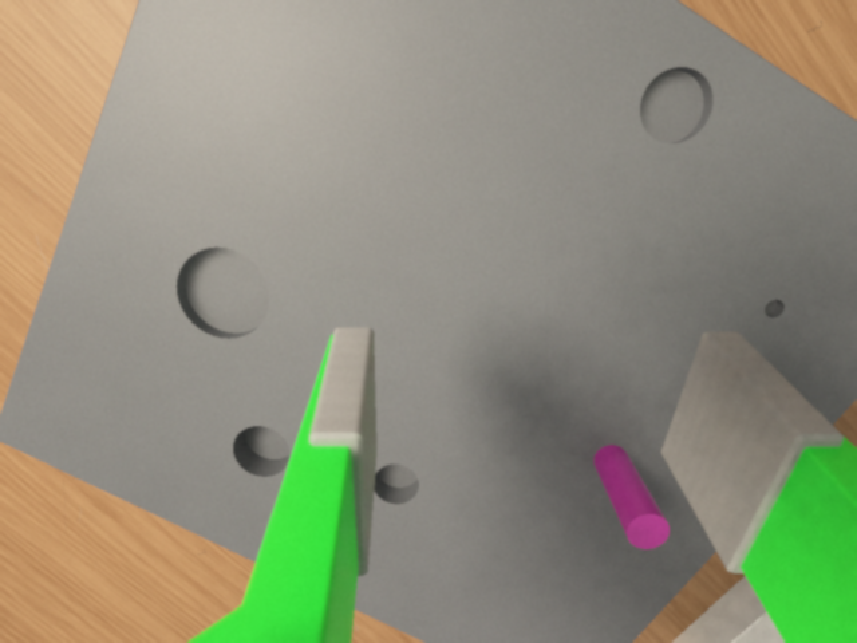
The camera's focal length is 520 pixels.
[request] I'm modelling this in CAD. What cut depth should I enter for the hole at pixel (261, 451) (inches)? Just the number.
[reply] 0.4
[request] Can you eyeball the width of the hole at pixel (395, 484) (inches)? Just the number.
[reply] 0.5
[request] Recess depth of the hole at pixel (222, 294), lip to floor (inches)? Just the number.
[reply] 0.2
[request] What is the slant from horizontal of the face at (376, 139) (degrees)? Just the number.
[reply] 0
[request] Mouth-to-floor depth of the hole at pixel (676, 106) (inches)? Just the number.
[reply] 0.2
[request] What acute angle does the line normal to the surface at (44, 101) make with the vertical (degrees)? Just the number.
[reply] 0
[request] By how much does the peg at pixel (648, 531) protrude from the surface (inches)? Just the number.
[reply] 1.2
